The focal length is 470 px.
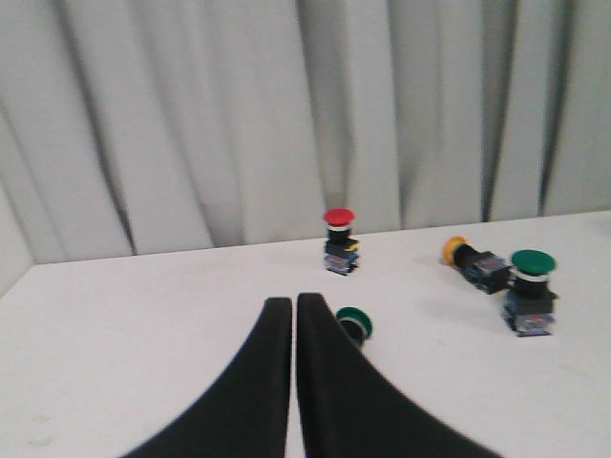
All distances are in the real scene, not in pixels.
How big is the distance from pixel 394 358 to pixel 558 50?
0.457 meters

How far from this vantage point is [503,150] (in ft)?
2.095

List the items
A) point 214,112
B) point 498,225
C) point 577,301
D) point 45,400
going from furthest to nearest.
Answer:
point 498,225
point 214,112
point 577,301
point 45,400

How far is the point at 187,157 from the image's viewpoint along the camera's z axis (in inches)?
24.94

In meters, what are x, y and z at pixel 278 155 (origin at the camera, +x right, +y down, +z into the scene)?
(-0.037, -0.070, 0.621)

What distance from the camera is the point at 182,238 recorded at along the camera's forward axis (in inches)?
26.38

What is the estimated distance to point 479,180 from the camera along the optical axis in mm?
663

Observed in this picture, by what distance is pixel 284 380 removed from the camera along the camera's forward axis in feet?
0.275

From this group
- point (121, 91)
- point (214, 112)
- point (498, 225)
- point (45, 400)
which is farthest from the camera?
point (498, 225)

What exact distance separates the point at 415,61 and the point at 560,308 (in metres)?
0.333

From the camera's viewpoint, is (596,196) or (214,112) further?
(596,196)

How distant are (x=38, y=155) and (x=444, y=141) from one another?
1.726ft

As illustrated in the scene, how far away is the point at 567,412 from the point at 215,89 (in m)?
0.500

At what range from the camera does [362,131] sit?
0.605 m

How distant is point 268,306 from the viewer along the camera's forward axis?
11.1 centimetres

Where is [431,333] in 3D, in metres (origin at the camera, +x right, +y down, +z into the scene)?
(0.121, 0.122, 0.456)

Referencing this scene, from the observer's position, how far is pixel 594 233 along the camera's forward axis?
0.621m

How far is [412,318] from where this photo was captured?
48.1 cm

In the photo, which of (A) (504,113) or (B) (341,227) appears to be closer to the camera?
(B) (341,227)

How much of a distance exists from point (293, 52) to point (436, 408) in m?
0.417

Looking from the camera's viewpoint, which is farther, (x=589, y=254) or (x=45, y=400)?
(x=589, y=254)

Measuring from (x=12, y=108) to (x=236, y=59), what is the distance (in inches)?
11.05

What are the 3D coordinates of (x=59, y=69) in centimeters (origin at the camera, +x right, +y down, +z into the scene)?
(-29.5, -16.6, 56.6)
